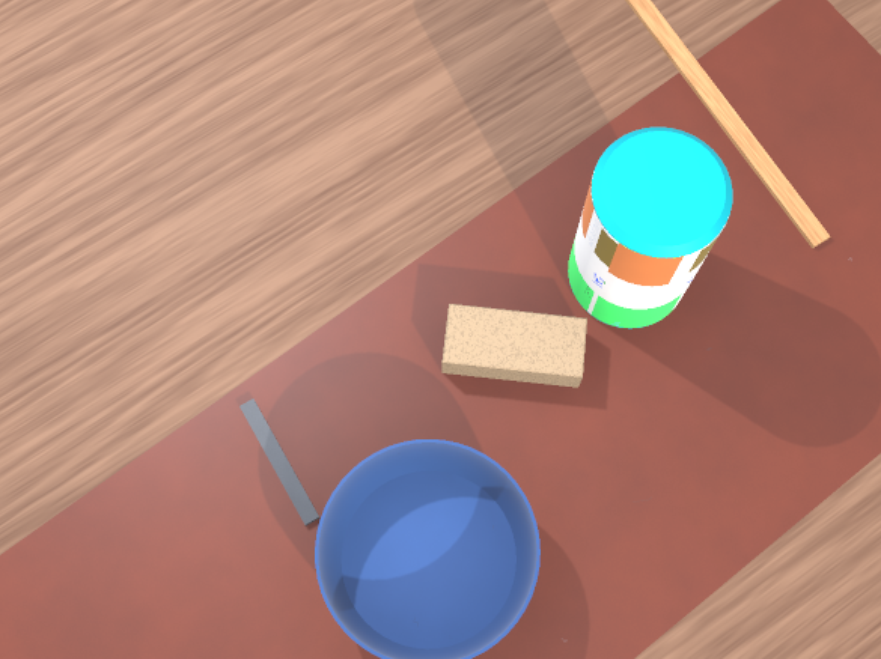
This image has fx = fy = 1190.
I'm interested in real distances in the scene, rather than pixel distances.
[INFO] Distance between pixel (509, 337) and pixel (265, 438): 14cm
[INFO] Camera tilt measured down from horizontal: 73 deg
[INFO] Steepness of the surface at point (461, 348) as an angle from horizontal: 0 deg
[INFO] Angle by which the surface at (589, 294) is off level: 90 deg
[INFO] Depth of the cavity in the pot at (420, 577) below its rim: 4cm
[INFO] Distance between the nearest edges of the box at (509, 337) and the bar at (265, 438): 9cm
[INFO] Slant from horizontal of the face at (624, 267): 90 deg
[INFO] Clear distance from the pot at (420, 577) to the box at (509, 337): 5cm
